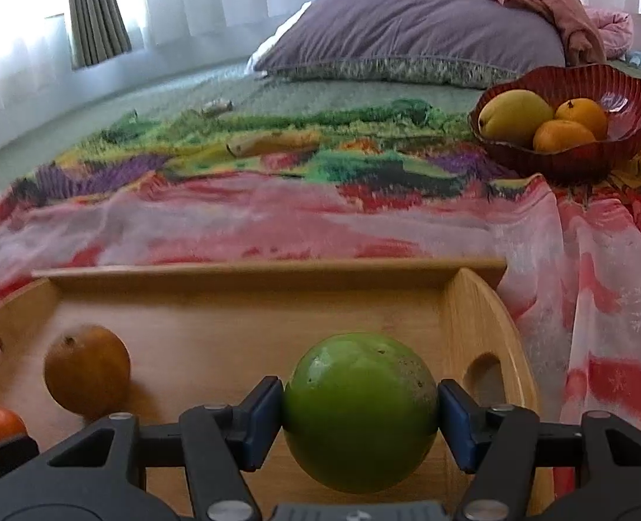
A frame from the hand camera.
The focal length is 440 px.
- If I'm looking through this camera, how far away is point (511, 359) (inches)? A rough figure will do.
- 7 inches.
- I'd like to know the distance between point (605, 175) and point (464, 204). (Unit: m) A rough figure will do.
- 0.16 metres.
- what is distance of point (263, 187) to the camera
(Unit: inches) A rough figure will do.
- 17 inches.
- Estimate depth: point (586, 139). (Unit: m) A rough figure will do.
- 0.36 metres.
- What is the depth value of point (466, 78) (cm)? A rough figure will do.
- 71 centimetres.
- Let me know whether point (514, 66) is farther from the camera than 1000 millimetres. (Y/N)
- N.
